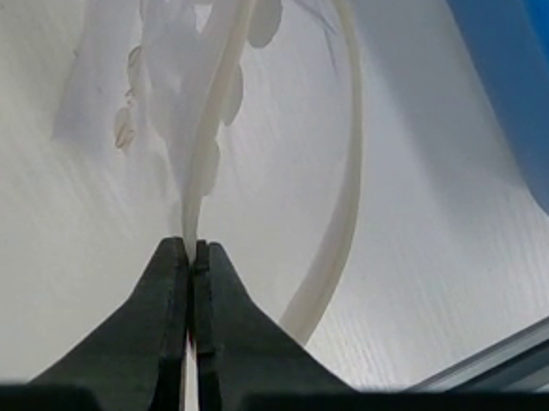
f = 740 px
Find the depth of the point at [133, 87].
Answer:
27.4 centimeters.
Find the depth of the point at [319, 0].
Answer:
28.0 centimeters.
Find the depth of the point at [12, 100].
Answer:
26.3 centimeters.
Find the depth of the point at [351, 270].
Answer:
34.7 centimeters.
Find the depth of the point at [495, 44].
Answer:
26.9 centimeters.
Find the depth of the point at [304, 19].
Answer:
28.4 centimeters.
